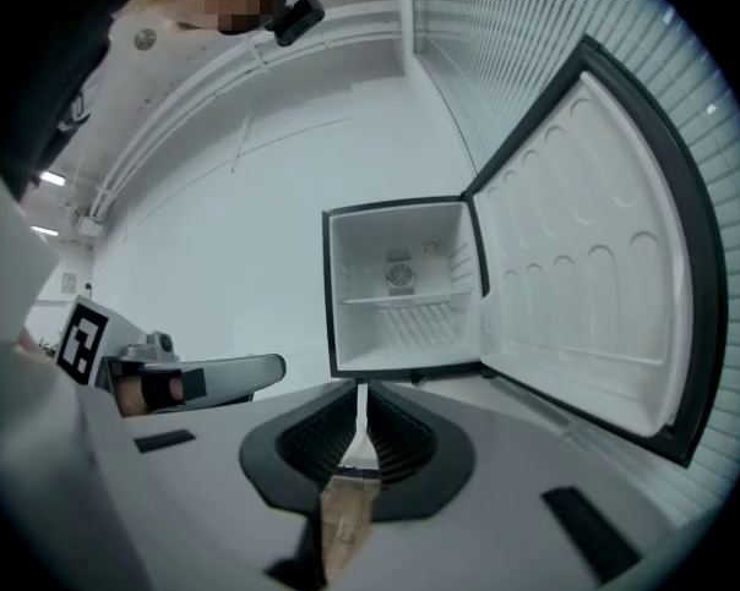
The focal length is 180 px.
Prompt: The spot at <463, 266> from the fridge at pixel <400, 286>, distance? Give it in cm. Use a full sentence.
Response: The distance from the spot at <463, 266> to the fridge at pixel <400, 286> is 22.9 centimetres.

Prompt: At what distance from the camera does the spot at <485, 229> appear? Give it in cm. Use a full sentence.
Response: The z-distance from the camera to the spot at <485, 229> is 36.3 centimetres.

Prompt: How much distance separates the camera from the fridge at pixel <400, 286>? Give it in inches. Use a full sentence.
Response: Measured from the camera, the fridge at pixel <400, 286> is 25.6 inches away.

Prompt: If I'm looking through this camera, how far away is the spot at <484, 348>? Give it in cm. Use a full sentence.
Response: The z-distance from the camera to the spot at <484, 348> is 34.3 centimetres.

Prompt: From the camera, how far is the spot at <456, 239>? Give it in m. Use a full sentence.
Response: The camera sees the spot at <456, 239> at a depth of 0.524 metres.

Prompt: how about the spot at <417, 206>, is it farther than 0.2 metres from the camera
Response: Yes.

